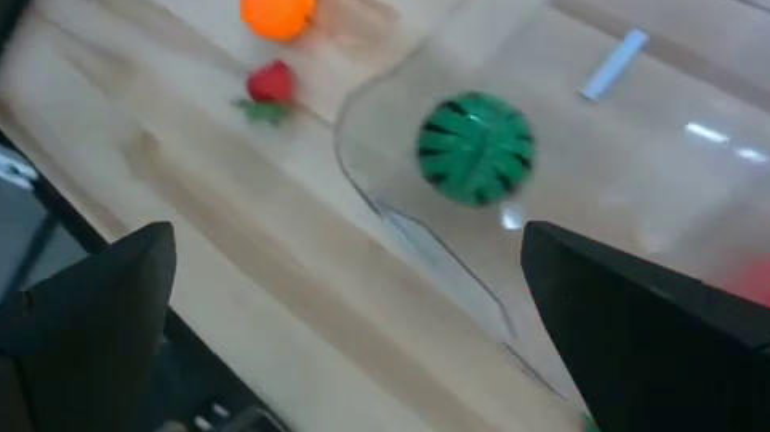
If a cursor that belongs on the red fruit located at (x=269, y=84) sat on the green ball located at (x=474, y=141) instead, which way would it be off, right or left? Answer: right
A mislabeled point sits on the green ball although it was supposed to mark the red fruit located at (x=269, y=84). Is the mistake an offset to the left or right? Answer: right
